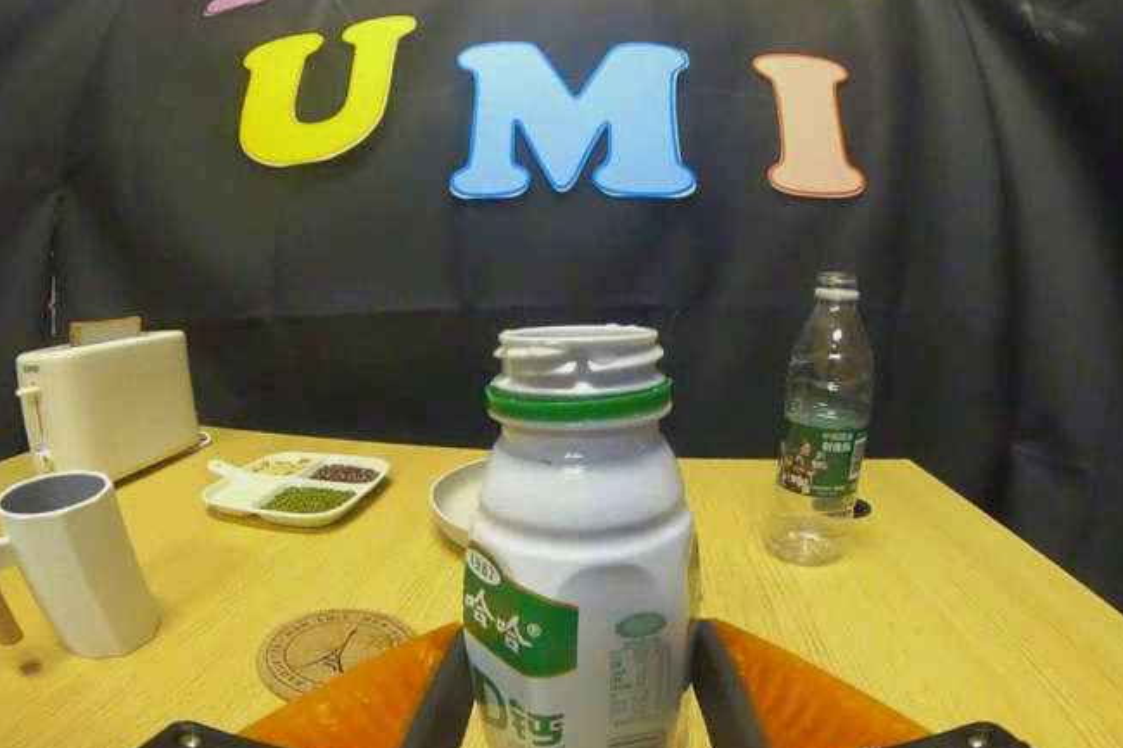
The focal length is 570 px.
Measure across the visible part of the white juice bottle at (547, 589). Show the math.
Actual size: about 4.9 cm
Edges: (463, 589), (697, 589)
Size in pixels = 697 - 463 = 234 px
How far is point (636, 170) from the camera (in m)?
0.720
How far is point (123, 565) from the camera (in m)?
0.218
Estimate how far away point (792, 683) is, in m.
0.104
